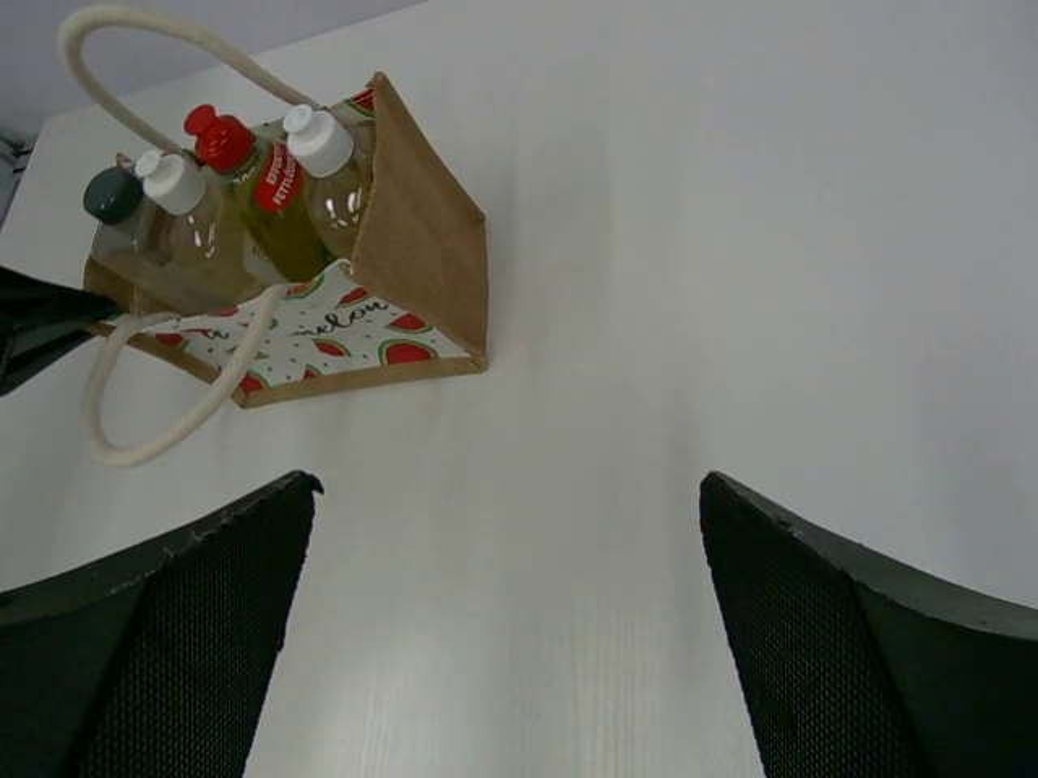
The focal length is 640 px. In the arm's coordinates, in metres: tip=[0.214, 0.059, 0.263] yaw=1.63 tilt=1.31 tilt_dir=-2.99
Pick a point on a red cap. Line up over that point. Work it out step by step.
Red cap: at (224, 141)
Where the gripper would land: (654, 596)
Gap right in the image ≈ -0.181 m
Gap up in the image ≈ 0.219 m
Image right, in the arm's axes = (cos(yaw), sin(yaw)) = (cos(1.63), sin(1.63)) = (-0.059, 0.998)
Image up, in the arm's axes = (-sin(yaw), cos(yaw)) = (-0.998, -0.059)
Move = gap right × image right + gap up × image up = -0.181 × (-0.059, 0.998) + 0.219 × (-0.998, -0.059) = (-0.208, -0.194) m
Goal = tip + move = (0.214, 0.059) + (-0.208, -0.194) = (0.006, -0.135) m
Distance to move = √((-0.208)² + (-0.194)²) = 0.284 m
Lined up before moving (within 0.02 m)? 0.284 ≥ 0.02, so no
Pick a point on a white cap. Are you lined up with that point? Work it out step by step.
White cap: at (318, 141)
Where the gripper would land: (654, 596)
Gap right in the image ≈ -0.131 m
Gap up in the image ≈ 0.217 m
Image right, in the arm's axes = (cos(yaw), sin(yaw)) = (cos(1.63), sin(1.63)) = (-0.059, 0.998)
Image up, in the arm's axes = (-sin(yaw), cos(yaw)) = (-0.998, -0.059)
Move = gap right × image right + gap up × image up = -0.131 × (-0.059, 0.998) + 0.217 × (-0.998, -0.059) = (-0.209, -0.144) m
Goal = tip + move = (0.214, 0.059) + (-0.209, -0.144) = (0.005, -0.085) m
Distance to move = √((-0.209)² + (-0.144)²) = 0.254 m
Lined up (within 0.02 m)? 0.254 ≥ 0.02, so no
